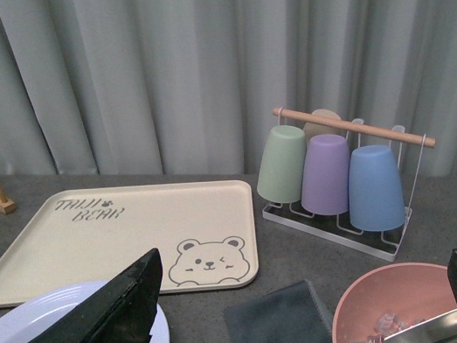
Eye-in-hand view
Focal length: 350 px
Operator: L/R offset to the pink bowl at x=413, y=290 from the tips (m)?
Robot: Right: 0.149m.
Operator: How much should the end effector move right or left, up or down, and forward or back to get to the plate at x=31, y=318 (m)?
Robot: Left: 0.292m, down: 0.279m, forward: 0.194m.
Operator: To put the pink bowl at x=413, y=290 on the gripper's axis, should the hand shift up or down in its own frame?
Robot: Down.
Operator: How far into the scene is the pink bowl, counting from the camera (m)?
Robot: 0.378m.
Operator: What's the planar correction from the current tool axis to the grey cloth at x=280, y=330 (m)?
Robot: Right: 0.003m, down: 0.285m.
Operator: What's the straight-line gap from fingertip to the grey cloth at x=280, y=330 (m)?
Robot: 0.341m.
